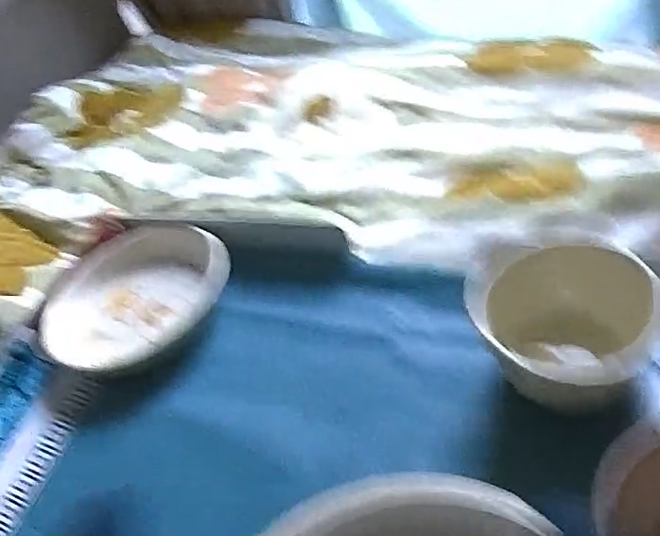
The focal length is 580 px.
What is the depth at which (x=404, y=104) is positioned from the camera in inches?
41.40

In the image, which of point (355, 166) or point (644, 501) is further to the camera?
point (355, 166)

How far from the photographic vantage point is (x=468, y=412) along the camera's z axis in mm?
348

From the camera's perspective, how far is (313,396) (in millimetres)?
389

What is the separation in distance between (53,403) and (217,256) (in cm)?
19.1

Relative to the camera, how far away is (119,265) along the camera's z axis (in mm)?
549

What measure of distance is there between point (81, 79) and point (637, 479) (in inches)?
56.01

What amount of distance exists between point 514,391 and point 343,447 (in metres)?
0.115

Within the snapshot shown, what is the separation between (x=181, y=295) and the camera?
50.8 cm

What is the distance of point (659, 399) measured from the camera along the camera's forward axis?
0.317 meters

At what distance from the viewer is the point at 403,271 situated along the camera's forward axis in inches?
17.96

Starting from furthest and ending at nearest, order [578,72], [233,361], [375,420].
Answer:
[578,72] → [233,361] → [375,420]

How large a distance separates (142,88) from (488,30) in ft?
2.970

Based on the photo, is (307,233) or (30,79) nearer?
(307,233)

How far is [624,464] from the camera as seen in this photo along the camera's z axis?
0.228 metres

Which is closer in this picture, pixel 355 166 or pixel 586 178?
pixel 586 178

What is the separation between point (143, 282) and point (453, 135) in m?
0.618

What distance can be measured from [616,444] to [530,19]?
1.371m

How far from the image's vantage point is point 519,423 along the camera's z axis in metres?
0.332

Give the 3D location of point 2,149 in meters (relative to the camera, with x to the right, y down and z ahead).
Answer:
(-0.714, -0.281, 1.121)

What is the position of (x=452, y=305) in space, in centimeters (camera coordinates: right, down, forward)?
(8.9, 2.7, 41.9)

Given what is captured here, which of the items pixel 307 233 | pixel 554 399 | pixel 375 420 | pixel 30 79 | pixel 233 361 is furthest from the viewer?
pixel 30 79

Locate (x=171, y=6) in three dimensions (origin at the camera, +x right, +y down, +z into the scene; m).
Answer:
(-0.468, -0.798, 1.582)
